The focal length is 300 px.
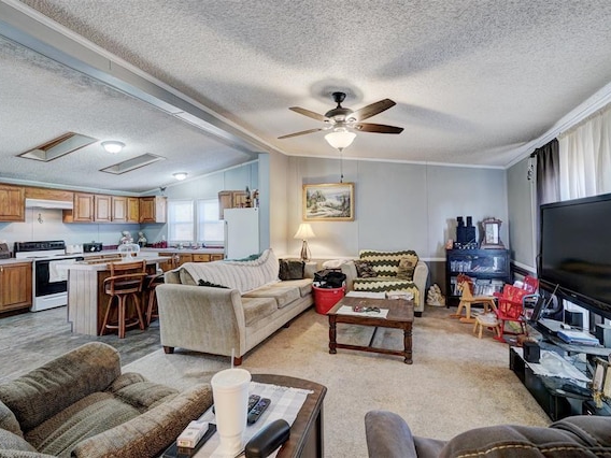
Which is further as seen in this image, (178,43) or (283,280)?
(283,280)

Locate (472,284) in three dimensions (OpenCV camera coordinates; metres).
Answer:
(2.60, 0.86, 4.67)

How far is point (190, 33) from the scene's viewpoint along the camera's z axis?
2.07 m

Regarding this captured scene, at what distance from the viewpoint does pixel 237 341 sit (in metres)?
2.89

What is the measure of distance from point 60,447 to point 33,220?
5.97 m

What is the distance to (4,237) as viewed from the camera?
504cm

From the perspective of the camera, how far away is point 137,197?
284 inches

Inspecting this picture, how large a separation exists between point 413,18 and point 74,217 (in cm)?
668

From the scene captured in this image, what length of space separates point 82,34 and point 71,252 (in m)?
5.08

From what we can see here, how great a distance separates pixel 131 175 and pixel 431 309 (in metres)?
6.18

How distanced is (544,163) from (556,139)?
343 millimetres

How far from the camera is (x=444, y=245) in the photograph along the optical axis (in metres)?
5.46

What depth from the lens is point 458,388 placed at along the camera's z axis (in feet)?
8.14

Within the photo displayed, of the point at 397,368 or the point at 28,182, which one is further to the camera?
the point at 28,182

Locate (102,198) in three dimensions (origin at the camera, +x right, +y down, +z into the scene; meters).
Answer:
(-4.36, -0.66, 6.40)

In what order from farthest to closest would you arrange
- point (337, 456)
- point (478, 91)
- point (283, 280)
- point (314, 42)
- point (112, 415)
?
point (283, 280) > point (478, 91) > point (314, 42) > point (337, 456) > point (112, 415)

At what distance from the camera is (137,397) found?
1.51 meters

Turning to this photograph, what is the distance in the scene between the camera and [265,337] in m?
3.35

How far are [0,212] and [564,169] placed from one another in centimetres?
773

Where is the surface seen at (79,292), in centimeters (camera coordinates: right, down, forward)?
(-297, 84, 391)

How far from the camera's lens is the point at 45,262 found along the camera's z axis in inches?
200

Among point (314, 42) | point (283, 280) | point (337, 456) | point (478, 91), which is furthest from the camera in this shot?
point (283, 280)
